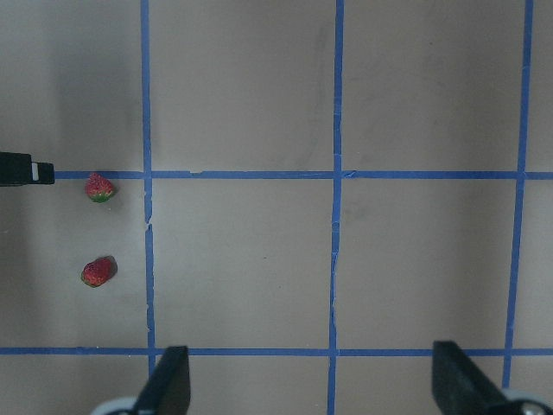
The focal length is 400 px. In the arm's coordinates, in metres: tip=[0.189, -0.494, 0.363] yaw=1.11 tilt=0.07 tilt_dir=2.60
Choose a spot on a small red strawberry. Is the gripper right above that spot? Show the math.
Small red strawberry: at (98, 188)
Going straight down, the gripper lands at: (288, 243)
Error right in the picture: about -0.234 m
Error up in the picture: about 0.077 m
Picture right, in the arm's axes = (cos(yaw), sin(yaw)) = (cos(1.11), sin(1.11)) = (0.445, 0.896)
Picture up, in the arm's axes = (-sin(yaw), cos(yaw)) = (-0.896, 0.445)
Move = error right * picture right + error up * picture up = -0.234 * (0.445, 0.896) + 0.077 * (-0.896, 0.445) = (-0.173, -0.175) m
Goal = tip + move = (0.189, -0.494) + (-0.173, -0.175) = (0.016, -0.669) m
Length of the move = sqrt((-0.173)^2 + (-0.175)^2) = 0.246 m
Lined up (within 0.02 m)? 0.246 >= 0.02, so no
